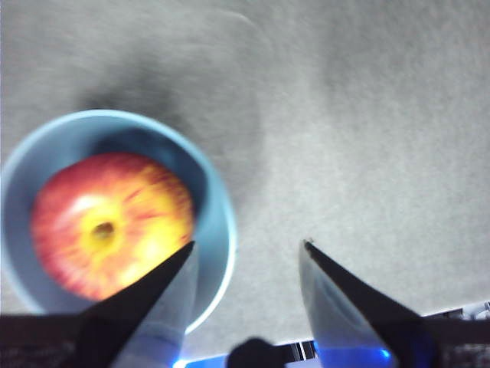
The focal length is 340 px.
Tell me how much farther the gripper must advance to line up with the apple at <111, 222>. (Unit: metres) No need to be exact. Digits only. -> 0.03
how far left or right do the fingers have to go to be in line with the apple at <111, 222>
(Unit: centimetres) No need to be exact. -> 7 left
